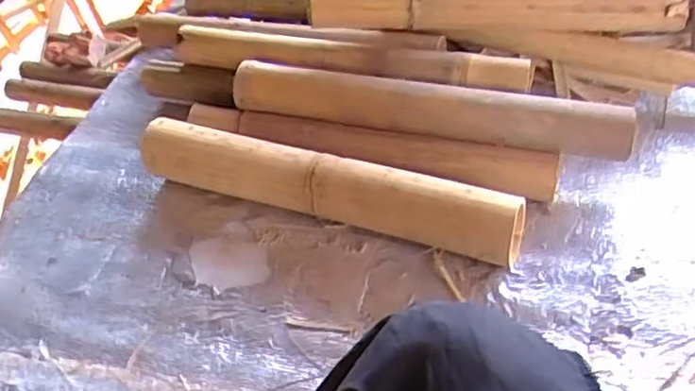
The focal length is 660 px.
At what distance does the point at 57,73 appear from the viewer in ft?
3.842

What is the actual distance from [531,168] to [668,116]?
10.60 inches

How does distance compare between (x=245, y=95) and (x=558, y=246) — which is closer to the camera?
(x=558, y=246)

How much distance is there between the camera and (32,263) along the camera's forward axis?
855 millimetres

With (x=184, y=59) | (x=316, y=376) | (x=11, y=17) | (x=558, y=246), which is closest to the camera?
(x=316, y=376)

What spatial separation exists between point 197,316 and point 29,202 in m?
0.335

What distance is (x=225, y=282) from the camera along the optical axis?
805mm

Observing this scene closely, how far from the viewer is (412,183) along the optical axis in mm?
778

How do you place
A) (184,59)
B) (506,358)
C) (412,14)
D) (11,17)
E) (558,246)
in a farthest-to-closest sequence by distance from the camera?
(11,17) > (184,59) > (412,14) > (558,246) > (506,358)

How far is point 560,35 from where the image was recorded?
3.061ft

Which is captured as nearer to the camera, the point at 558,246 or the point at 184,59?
the point at 558,246

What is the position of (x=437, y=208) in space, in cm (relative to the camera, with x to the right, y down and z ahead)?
(10.5, 1.5, 76.0)

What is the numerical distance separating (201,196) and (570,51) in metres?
0.568

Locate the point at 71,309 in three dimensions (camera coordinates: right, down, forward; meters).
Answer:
(-0.339, 0.139, 0.804)

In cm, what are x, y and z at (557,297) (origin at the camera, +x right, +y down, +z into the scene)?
(24.0, 11.7, 74.8)

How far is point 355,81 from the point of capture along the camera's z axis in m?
0.884

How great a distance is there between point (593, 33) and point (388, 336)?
638 mm

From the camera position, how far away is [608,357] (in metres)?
0.697

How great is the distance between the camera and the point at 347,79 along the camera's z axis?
89.0 centimetres

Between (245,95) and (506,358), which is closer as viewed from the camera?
(506,358)

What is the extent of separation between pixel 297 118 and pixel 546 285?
1.291ft

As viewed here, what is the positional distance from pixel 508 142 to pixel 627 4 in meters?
0.284

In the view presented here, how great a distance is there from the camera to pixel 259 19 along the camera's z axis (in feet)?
3.602
